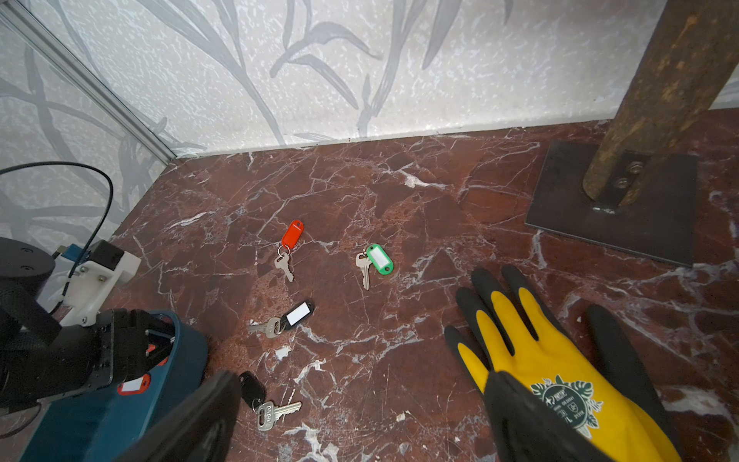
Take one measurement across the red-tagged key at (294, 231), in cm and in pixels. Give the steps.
True size ≈ 4.4 cm
Edges: (286, 246), (300, 221)
Size in pixels = √((300 − 286)² + (246 − 221)²) = 29 px
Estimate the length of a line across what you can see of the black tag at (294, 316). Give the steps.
True size ≈ 4.8 cm
Edges: (282, 326), (313, 303)
Size in pixels = √((313 − 282)² + (326 − 303)²) = 39 px
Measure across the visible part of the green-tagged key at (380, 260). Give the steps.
True size ≈ 4.7 cm
Edges: (369, 245), (390, 272)
Size in pixels = √((390 − 369)² + (272 − 245)²) = 34 px
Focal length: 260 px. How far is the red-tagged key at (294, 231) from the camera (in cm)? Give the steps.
Distance = focal length × true size / size in pixels = 260 × 4.4 / 29 = 39.4 cm
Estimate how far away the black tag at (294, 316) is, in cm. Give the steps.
Distance = focal length × true size / size in pixels = 260 × 4.8 / 39 = 32.0 cm
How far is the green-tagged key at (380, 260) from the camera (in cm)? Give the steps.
Distance = focal length × true size / size in pixels = 260 × 4.7 / 34 = 35.9 cm
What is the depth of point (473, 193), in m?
0.367
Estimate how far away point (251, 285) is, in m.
0.397
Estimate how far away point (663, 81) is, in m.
0.199
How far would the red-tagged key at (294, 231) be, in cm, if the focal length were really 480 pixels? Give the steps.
Distance = focal length × true size / size in pixels = 480 × 4.4 / 29 = 72.8 cm
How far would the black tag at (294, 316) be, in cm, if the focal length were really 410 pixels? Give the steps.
Distance = focal length × true size / size in pixels = 410 × 4.8 / 39 = 50.5 cm
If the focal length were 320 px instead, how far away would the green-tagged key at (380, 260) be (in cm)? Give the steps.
Distance = focal length × true size / size in pixels = 320 × 4.7 / 34 = 44.2 cm
